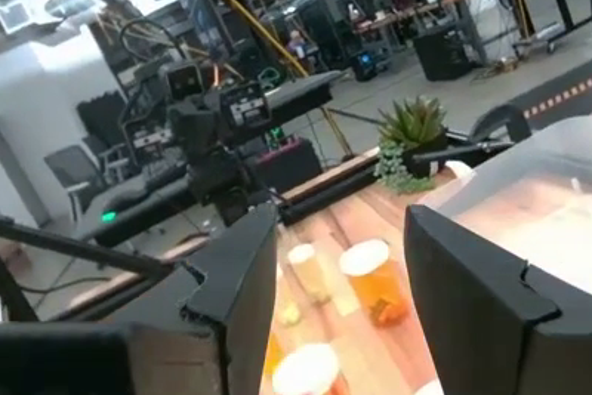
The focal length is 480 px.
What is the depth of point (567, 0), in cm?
480.3
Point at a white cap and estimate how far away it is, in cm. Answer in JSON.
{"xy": [366, 256], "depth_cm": 42.6}
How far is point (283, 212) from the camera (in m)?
0.771
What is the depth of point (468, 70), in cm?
492.3
